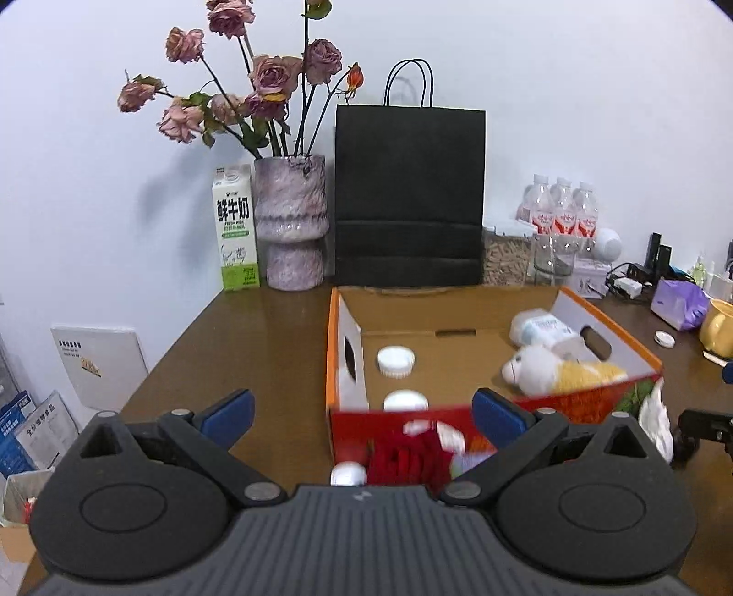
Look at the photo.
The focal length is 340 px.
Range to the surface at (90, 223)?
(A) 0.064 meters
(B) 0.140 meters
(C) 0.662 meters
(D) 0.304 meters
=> C
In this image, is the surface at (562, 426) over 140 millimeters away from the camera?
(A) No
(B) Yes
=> A
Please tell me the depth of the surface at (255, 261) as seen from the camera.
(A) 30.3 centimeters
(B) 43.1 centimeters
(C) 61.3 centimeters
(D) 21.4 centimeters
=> C
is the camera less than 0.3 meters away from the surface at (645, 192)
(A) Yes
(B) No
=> B
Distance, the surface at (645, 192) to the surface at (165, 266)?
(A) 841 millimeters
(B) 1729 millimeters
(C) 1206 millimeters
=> C
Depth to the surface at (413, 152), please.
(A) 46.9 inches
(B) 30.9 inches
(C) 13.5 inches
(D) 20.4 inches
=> D
